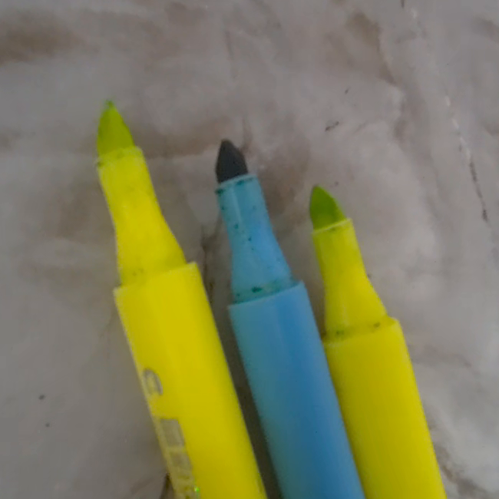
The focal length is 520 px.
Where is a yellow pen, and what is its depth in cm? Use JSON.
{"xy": [165, 312], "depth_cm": 8.5}
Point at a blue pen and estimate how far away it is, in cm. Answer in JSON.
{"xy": [272, 318], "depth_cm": 9.0}
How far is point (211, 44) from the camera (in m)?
0.098
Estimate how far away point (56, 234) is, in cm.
9.1
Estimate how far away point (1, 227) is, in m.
0.089
